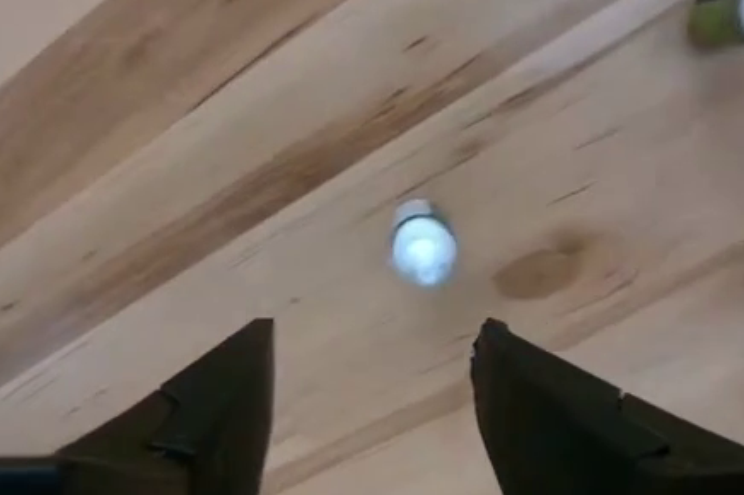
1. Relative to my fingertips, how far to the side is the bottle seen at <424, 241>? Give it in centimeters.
1.5 to the right
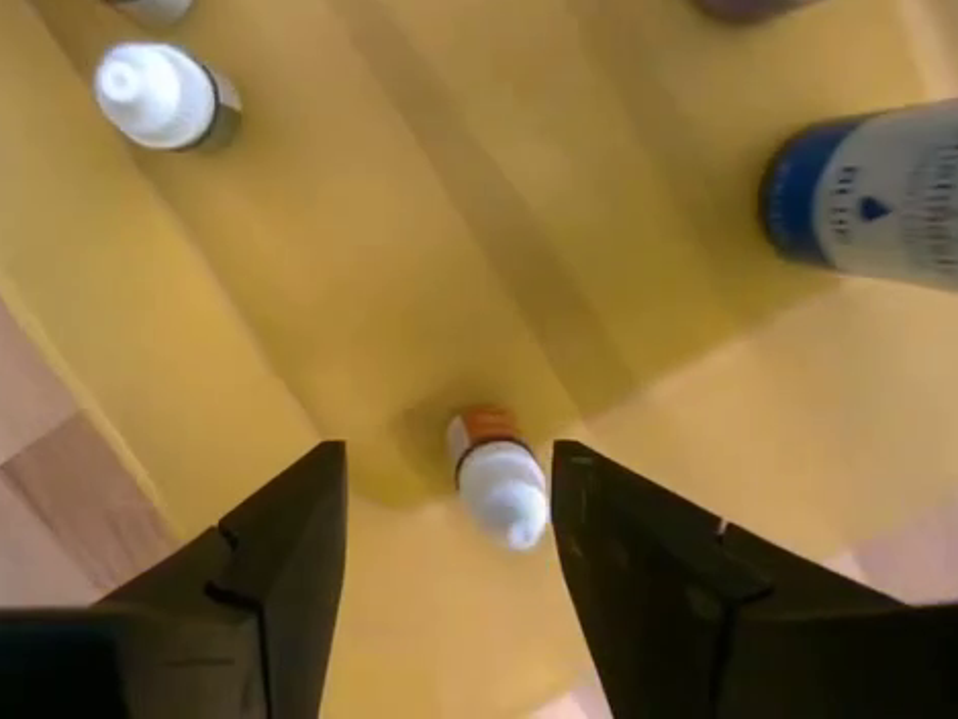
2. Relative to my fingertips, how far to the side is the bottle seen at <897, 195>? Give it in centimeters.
7.8 to the right
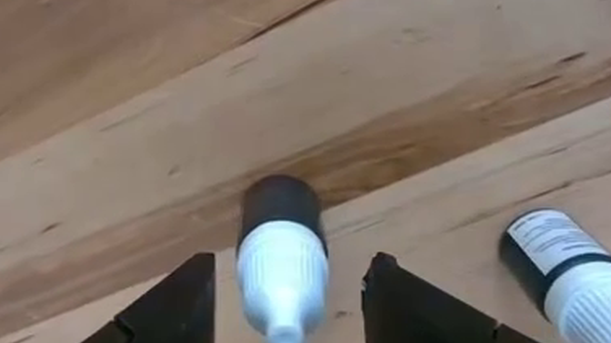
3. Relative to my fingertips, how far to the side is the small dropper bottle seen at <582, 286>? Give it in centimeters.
5.5 to the right
